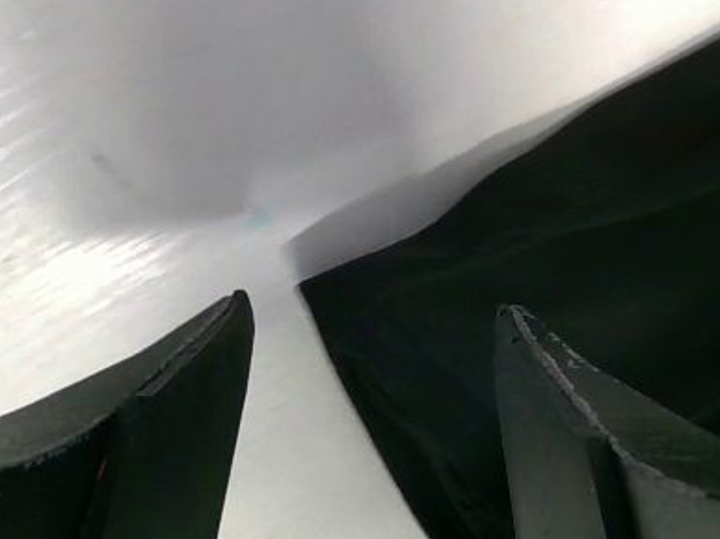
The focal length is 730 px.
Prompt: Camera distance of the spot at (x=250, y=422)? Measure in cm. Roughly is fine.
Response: ~21cm

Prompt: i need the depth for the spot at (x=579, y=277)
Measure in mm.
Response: ~212mm

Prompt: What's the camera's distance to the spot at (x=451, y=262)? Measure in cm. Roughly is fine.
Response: ~20cm

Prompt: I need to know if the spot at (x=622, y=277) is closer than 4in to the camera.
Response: no

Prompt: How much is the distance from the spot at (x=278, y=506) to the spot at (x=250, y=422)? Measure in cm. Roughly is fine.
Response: ~3cm

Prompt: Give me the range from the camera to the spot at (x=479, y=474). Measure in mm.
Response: ~241mm

